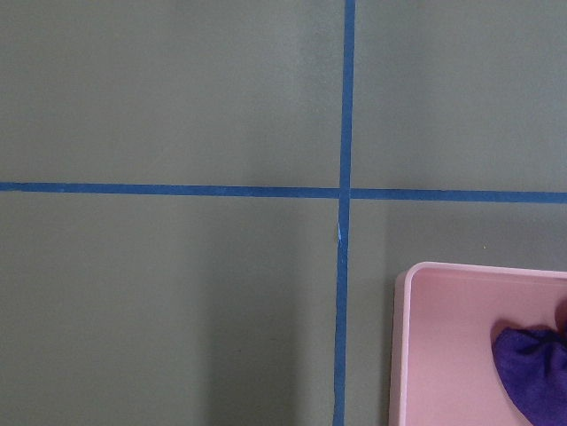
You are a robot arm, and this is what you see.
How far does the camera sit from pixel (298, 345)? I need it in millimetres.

380 millimetres

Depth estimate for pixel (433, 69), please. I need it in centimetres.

39.2 centimetres

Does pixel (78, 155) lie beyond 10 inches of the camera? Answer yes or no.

yes

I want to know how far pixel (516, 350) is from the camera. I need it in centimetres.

34.0 centimetres

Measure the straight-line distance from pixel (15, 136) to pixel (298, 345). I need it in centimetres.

36.8 centimetres

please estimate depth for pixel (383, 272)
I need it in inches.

14.9 inches

